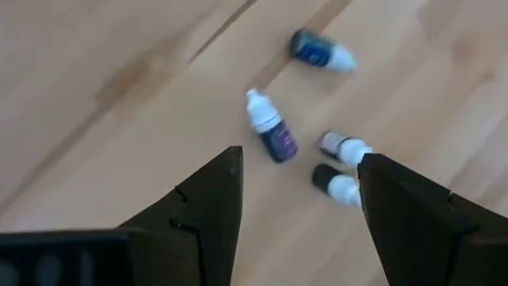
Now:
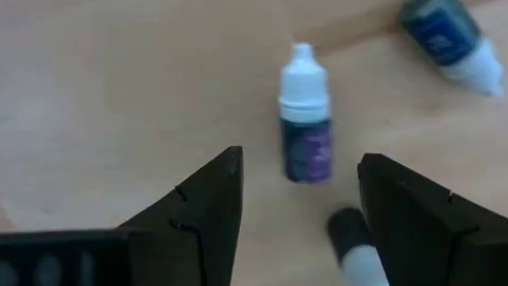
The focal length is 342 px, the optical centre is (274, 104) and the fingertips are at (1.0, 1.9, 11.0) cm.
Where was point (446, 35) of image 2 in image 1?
[315, 53]
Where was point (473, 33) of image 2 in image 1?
[327, 46]
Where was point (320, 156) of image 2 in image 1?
[287, 141]
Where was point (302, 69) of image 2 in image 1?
[256, 102]
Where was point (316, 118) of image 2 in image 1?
[275, 123]
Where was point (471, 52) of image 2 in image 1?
[331, 55]
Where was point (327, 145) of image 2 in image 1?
[288, 134]
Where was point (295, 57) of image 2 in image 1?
[250, 98]
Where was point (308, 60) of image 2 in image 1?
[257, 96]
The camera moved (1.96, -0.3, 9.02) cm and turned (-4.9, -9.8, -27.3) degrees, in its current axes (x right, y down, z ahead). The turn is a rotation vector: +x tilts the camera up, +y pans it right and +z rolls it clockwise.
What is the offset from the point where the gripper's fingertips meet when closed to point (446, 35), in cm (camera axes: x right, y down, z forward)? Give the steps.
Match in image 1: (315, 53)
Lens distortion: small
Without the rotation = (315, 53) rotated by (4.9, 9.8, 27.3) degrees = (402, 61)
Disparity in x = 402 - 446 = -44 px
Pixels from centre = 402 - 274 = 128 px
Depth = (focal length × move right - pixels from centre × move ahead) / disparity = (342 × 1.96 - 128 × 9.02) / (-44) = (670.32 - 1154.56) / (-44) = -484.24 / (-44) = 11.0 cm
Right of the camera = (x - centre x) × depth / focal length = (446 - 274) × 11.0 / 342 = 5.5 cm
Down from the camera = (y - centre y) × depth / focal length = (35 - 104) × 11.0 / 342 = -2.2 cm
Offset = (right, down, depth) - fingertips = (5.5, -2.2, 11.0) - (1.0, 1.9, 11.0) = (4.5, -4.1, 0.0) cm
If I closed now, would that point be between the fingertips? no
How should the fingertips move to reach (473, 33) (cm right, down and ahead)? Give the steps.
Match in image 1: (327, 46)
Lens distortion: small
Without the rotation = (327, 46) rotated by (4.9, 9.8, 27.3) degrees = (418, 60)
Disparity in x = 418 - 473 = -55 px
Pixels from centre = 418 - 274 = 144 px
Depth = (focal length × move right - pixels from centre × move ahead) / disparity = (342 × 1.96 - 144 × 9.02) / (-55) = (670.32 - 1298.88) / (-55) = -628.56 / (-55) = 11.4 cm
Right of the camera = (x - centre x) × depth / focal length = (473 - 274) × 11.4 / 342 = 6.6 cm
Down from the camera = (y - centre y) × depth / focal length = (33 - 104) × 11.4 / 342 = -2.4 cm
Offset = (right, down, depth) - fingertips = (6.6, -2.4, 11.4) - (1.0, 1.9, 11.0) = (5.6, -4.3, 0.4) cm
If I closed now, would that point be between the fingertips? no
